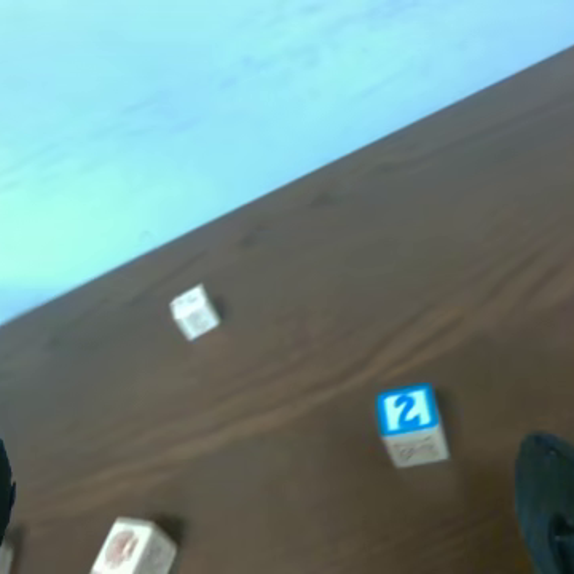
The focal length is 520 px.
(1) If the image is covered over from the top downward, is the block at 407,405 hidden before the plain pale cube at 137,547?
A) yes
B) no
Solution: A)
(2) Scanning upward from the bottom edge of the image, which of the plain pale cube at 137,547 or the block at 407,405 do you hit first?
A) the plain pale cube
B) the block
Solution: A)
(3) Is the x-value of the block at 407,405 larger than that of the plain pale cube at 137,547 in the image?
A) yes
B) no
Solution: A)
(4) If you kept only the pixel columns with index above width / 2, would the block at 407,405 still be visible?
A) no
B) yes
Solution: B)
